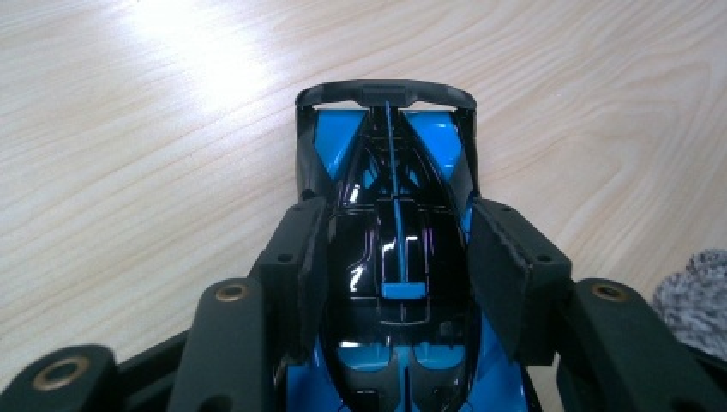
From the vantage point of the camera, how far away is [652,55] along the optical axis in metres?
0.23

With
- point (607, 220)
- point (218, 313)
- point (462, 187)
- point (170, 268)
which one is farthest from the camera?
point (607, 220)

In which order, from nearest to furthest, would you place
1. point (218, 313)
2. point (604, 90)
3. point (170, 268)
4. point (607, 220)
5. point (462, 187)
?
point (218, 313)
point (462, 187)
point (170, 268)
point (607, 220)
point (604, 90)

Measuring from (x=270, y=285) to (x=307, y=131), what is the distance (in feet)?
0.22

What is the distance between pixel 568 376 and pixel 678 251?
126mm

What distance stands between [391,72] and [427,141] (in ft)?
0.33

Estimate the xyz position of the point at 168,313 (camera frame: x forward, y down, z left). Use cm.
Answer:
(12.3, 3.5, 6.5)

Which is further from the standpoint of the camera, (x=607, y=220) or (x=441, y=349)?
(x=607, y=220)

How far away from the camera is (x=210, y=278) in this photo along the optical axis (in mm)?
131

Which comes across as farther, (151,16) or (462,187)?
(151,16)

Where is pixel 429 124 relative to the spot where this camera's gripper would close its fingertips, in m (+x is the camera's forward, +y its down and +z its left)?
(0.015, -0.036, -0.013)

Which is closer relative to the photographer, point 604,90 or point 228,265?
point 228,265

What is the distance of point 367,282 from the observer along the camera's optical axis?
87 millimetres

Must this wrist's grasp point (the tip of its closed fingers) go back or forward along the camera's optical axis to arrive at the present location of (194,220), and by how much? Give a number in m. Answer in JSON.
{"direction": "forward", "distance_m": 0.030}

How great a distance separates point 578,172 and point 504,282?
0.12 m

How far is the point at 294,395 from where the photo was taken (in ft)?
0.26

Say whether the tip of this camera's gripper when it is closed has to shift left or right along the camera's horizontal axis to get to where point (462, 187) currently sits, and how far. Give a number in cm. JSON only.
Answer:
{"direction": "right", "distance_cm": 1.9}

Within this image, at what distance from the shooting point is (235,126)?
174mm

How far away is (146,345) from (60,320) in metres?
0.03

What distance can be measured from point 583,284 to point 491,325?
0.02 m

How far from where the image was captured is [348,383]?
0.265 feet

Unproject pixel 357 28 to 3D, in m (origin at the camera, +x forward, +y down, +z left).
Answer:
(0.229, -0.110, 0.004)

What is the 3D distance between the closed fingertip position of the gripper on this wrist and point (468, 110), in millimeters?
54

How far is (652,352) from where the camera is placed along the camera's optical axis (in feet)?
0.17

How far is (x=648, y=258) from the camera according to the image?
5.77 inches

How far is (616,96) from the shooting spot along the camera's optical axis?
20.5cm

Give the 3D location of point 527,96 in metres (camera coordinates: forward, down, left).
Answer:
(0.201, -0.059, -0.088)
